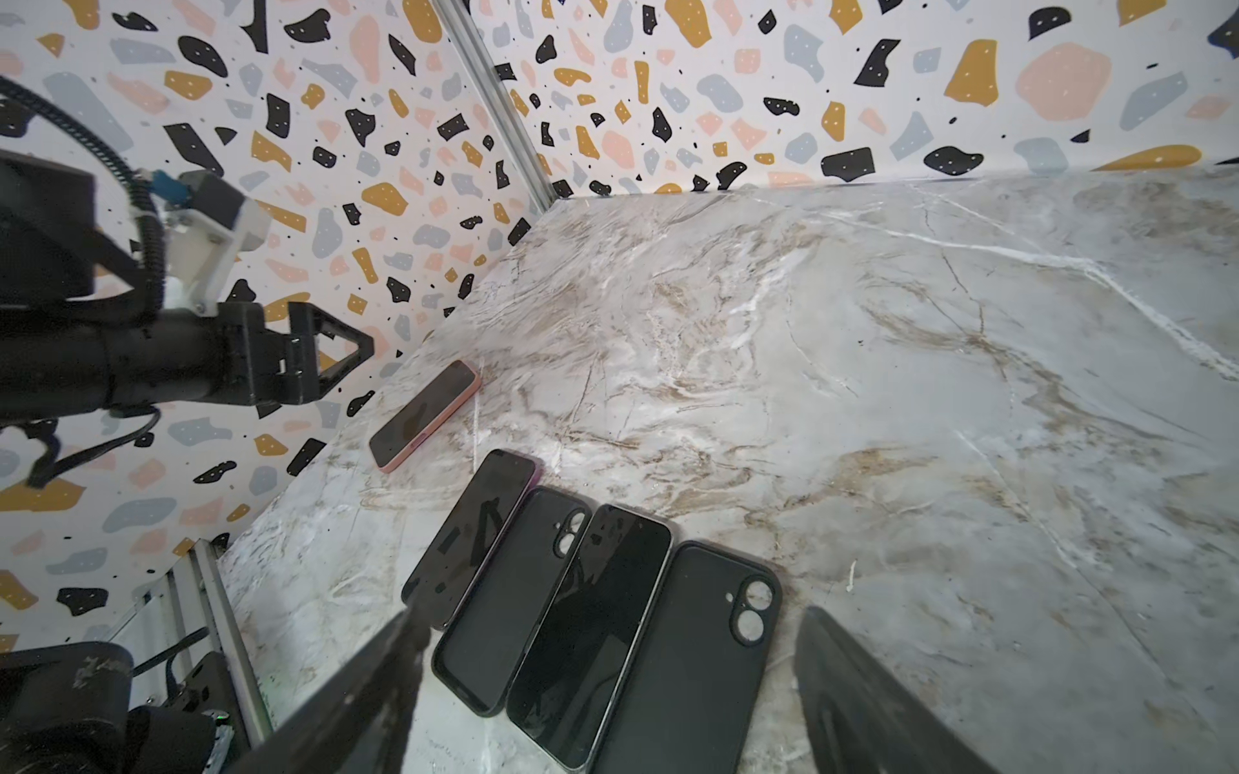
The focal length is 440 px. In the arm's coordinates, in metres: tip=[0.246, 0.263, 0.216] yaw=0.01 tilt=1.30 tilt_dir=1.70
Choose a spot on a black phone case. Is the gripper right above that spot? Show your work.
Black phone case: at (677, 729)
Going straight down, the gripper lands at: (759, 765)
Error right in the image ≈ -0.042 m
Error up in the image ≈ 0.016 m
Image right, in the arm's axes = (cos(yaw), sin(yaw)) = (cos(0.01), sin(0.01)) = (1.000, 0.010)
Image up, in the arm's axes = (-sin(yaw), cos(yaw)) = (-0.010, 1.000)
Move = error right · image right + error up · image up = -0.042 · (1.000, 0.010) + 0.016 · (-0.010, 1.000) = (-0.042, 0.016) m
Goal = tip + move = (0.246, 0.263) + (-0.042, 0.016) = (0.204, 0.279) m
Distance to move = √((-0.042)² + 0.016²) = 0.045 m
Lined up (within 0.02 m)? 0.045 ≥ 0.02, so no
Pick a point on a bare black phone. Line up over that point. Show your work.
Bare black phone: at (436, 587)
Going straight down, the gripper lands at: (759, 765)
Error right in the image ≈ -0.236 m
Error up in the image ≈ 0.120 m
Image right, in the arm's axes = (cos(yaw), sin(yaw)) = (cos(0.01), sin(0.01)) = (1.000, 0.010)
Image up, in the arm's axes = (-sin(yaw), cos(yaw)) = (-0.010, 1.000)
Move = error right · image right + error up · image up = -0.236 · (1.000, 0.010) + 0.120 · (-0.010, 1.000) = (-0.237, 0.118) m
Goal = tip + move = (0.246, 0.263) + (-0.237, 0.118) = (0.009, 0.381) m
Distance to move = √((-0.237)² + 0.118²) = 0.265 m
Lined up before the move (within 0.02 m)? 0.265 ≥ 0.02, so no
